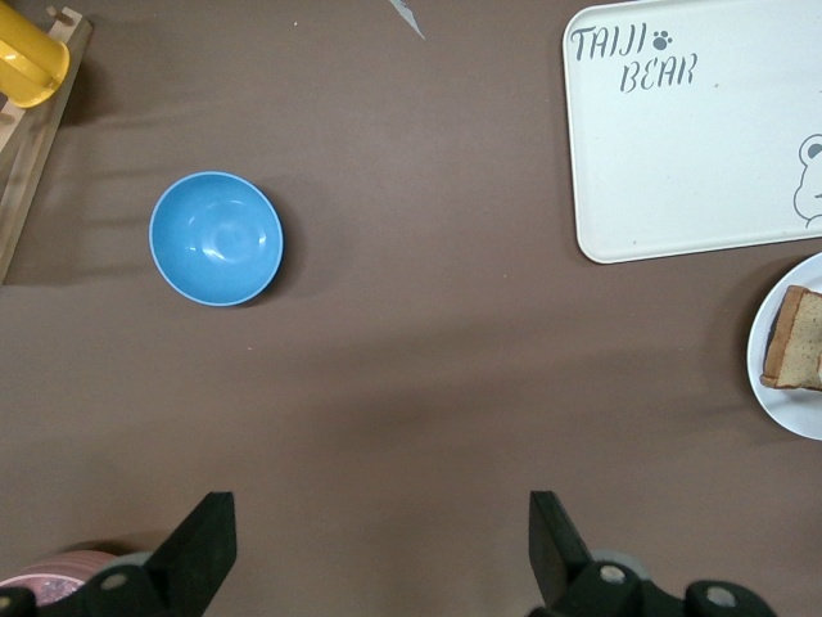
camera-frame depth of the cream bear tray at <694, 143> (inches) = 21.1
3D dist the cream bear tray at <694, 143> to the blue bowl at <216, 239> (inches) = 20.8
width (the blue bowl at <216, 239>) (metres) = 0.133
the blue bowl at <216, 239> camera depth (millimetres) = 536
